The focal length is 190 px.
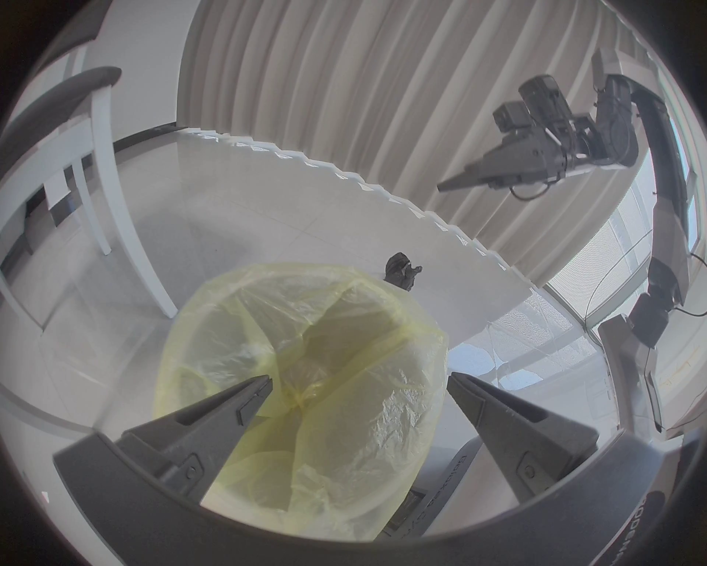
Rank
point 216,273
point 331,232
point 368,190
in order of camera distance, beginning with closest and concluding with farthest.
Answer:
point 216,273 < point 331,232 < point 368,190

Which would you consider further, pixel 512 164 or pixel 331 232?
pixel 331 232

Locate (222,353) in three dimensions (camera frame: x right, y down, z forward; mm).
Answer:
(-106, 56, 130)

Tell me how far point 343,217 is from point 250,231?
38.5 centimetres

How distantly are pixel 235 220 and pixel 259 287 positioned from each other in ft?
1.79

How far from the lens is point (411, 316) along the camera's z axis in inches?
8.09

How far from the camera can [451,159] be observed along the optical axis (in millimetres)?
872

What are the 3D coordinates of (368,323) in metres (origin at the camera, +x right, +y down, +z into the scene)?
(0.017, 0.045, 0.214)

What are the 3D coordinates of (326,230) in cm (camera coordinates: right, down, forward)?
(-10.0, -19.5, 67.9)

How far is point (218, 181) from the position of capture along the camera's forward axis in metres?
0.67

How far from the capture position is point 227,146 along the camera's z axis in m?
0.98

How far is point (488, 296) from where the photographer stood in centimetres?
82.0

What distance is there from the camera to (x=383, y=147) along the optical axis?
94.6 cm

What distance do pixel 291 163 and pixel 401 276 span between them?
3.518 ft

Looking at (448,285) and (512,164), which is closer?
(512,164)

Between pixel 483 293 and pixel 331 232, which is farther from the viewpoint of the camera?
pixel 483 293

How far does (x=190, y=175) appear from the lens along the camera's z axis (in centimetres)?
64.4

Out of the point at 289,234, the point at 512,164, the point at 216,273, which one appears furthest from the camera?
the point at 289,234

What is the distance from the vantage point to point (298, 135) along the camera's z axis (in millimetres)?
1030

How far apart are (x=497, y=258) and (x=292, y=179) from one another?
1.46 metres

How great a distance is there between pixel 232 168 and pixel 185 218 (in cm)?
48.8

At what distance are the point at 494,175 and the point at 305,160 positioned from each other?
51.46 inches

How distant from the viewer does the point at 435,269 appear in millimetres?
771
